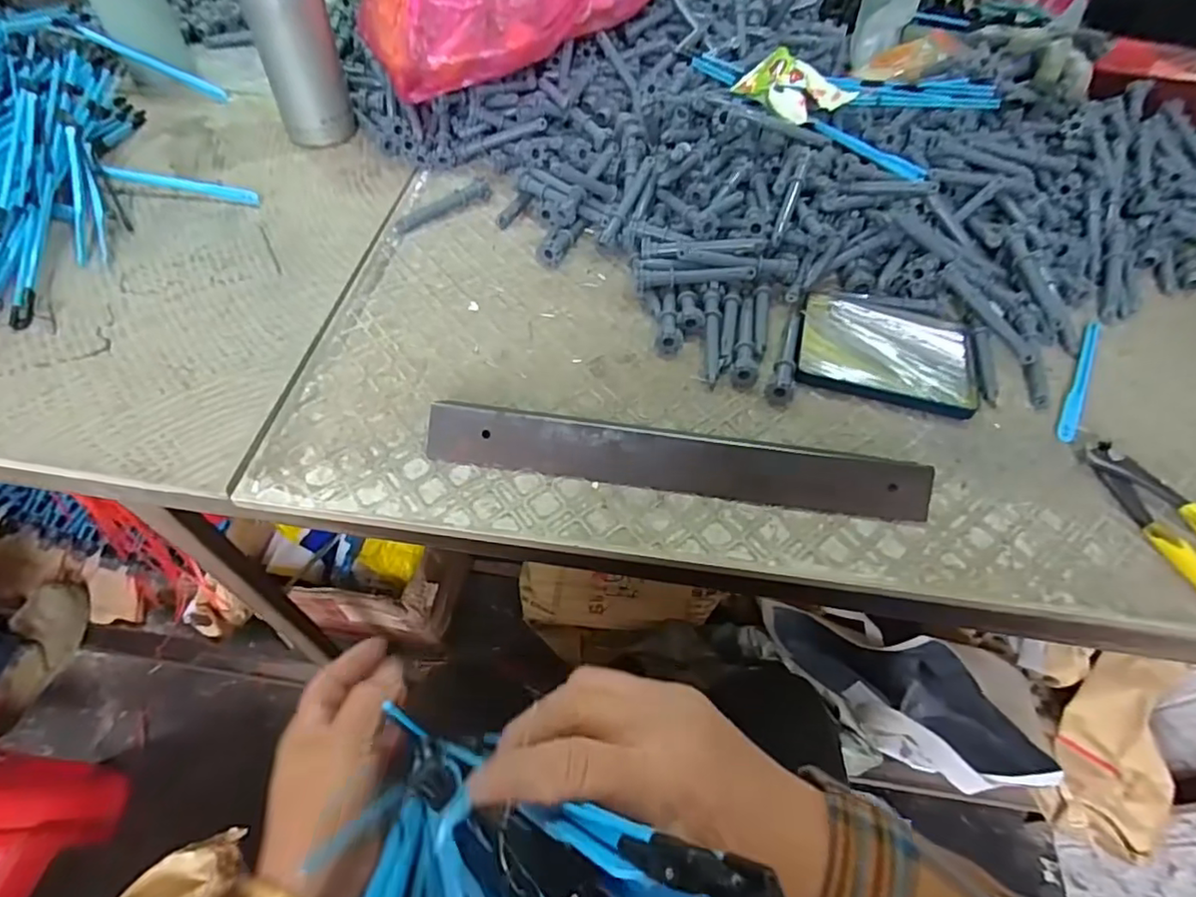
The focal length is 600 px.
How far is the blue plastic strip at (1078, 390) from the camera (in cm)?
45.2
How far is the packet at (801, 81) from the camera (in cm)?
54.7
